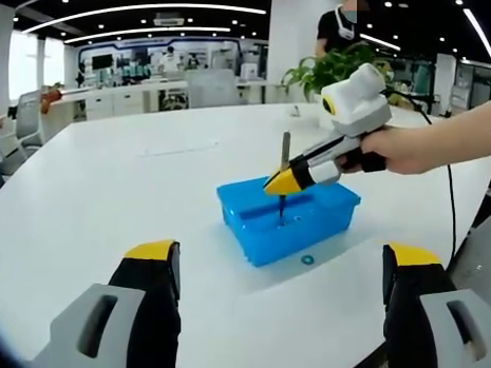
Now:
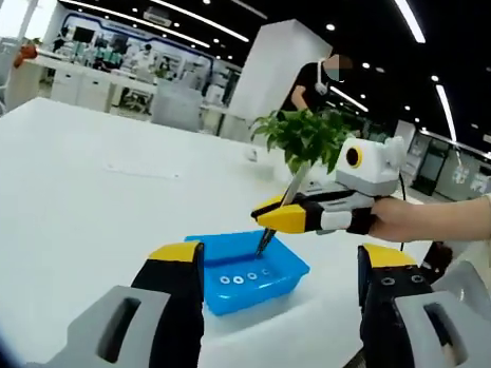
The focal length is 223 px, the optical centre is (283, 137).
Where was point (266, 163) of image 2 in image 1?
[310, 116]
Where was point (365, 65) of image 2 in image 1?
[388, 4]
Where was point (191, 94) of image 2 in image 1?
[222, 74]
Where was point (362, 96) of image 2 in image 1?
[395, 37]
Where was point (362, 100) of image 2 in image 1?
[396, 41]
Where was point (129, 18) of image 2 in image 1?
[141, 31]
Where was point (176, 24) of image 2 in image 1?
[190, 20]
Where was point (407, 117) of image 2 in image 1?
[444, 49]
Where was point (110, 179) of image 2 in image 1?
[148, 162]
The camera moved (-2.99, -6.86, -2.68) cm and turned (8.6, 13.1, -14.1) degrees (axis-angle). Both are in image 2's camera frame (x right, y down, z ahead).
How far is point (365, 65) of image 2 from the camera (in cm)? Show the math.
Match in image 1: (388, 4)
Lens distortion: too large to triangulate
Depth ≈ 423.6 cm
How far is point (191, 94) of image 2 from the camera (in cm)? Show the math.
Match in image 1: (222, 74)
Lens distortion: too large to triangulate
Depth ≈ 181.6 cm
